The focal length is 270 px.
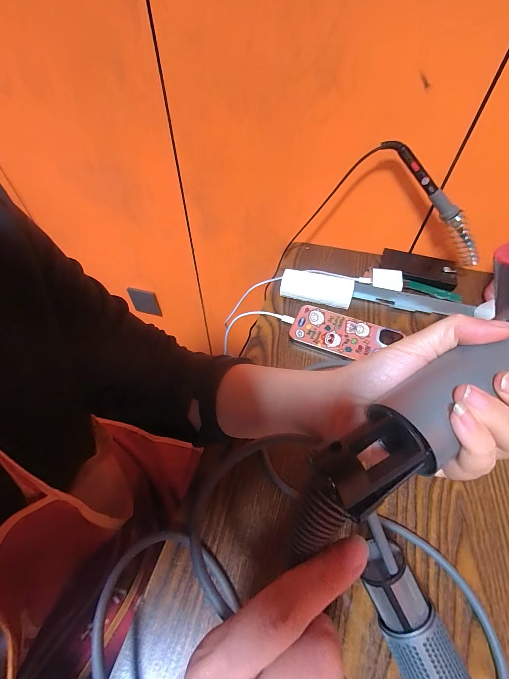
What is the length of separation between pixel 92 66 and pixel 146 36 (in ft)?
0.38

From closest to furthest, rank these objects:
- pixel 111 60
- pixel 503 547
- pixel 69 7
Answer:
pixel 503 547, pixel 69 7, pixel 111 60

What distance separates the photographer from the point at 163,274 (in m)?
0.71

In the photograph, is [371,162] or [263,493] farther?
[371,162]

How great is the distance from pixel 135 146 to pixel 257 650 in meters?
0.70

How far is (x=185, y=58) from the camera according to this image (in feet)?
1.32

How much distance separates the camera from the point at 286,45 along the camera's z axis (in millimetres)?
322

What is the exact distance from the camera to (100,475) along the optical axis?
0.28 meters

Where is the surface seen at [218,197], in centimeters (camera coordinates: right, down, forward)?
(-7.5, -29.2, 56.5)

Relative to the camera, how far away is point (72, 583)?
0.880 feet

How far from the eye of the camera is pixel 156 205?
24.33 inches

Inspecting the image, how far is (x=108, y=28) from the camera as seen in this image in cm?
38.9

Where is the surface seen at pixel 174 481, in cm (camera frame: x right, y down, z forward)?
(-12.0, 21.2, 41.2)

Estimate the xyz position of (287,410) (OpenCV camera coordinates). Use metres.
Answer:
(0.023, 0.050, 0.193)

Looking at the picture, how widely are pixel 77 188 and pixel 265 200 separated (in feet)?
1.37

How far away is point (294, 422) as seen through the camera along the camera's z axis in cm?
18.4

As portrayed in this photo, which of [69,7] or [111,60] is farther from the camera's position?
[111,60]

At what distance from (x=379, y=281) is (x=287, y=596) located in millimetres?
419

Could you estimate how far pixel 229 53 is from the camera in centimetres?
37.3

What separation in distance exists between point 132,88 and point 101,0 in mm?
99

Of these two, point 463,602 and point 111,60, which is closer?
point 463,602

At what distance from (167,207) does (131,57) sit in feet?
0.79

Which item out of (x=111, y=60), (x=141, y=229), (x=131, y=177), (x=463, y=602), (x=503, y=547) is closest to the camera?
(x=463, y=602)
